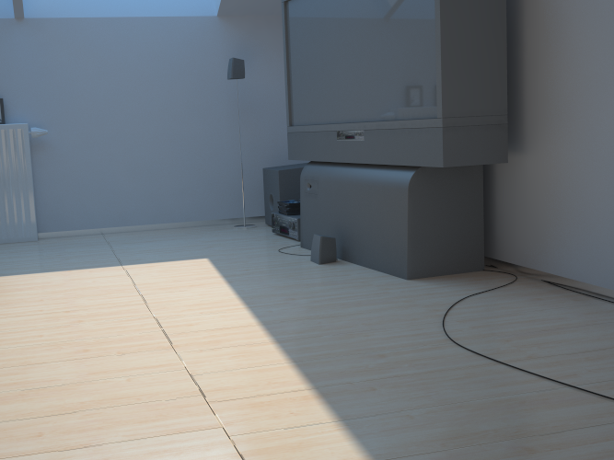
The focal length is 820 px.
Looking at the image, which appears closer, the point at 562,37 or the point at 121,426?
the point at 121,426

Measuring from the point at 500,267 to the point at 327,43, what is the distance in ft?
4.81

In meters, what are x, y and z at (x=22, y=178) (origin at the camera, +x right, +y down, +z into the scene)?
(-1.91, -0.34, 5.41)

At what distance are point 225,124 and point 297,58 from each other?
55.6 inches

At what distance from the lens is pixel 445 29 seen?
3261mm

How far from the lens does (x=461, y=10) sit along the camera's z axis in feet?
10.8

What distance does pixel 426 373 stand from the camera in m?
2.24

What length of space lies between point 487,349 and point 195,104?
3852 mm

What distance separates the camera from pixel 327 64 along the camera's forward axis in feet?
14.1

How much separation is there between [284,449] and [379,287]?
1.75 m

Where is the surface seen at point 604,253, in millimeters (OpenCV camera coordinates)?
(1091, 86, 3056)

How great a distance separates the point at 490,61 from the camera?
132 inches

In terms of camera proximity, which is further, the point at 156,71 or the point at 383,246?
the point at 156,71

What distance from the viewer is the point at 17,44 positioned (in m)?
5.43

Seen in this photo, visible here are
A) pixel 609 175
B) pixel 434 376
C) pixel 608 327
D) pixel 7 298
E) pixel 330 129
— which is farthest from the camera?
pixel 330 129

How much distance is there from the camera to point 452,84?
3.30 meters

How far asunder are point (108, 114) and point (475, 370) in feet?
13.3

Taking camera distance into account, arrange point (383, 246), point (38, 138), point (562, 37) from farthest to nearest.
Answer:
1. point (38, 138)
2. point (383, 246)
3. point (562, 37)

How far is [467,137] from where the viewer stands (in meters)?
3.35

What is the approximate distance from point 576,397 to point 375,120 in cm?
208

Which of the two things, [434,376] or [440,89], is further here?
[440,89]

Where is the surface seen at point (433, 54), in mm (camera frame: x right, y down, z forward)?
(510, -712, 3344)

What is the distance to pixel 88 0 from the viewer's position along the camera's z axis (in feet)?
18.4
